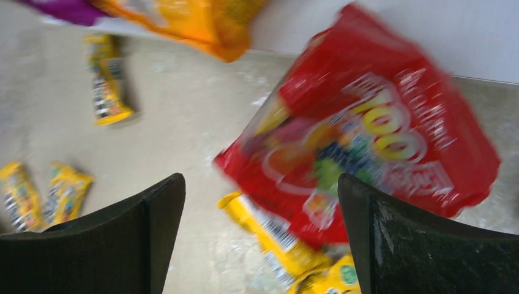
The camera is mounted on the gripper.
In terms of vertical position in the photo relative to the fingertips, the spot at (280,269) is further down.
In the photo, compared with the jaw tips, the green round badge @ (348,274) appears lower.
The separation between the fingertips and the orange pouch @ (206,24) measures 9.7 cm.
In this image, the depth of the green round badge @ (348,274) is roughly 21.3 cm.
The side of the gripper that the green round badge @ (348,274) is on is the right.
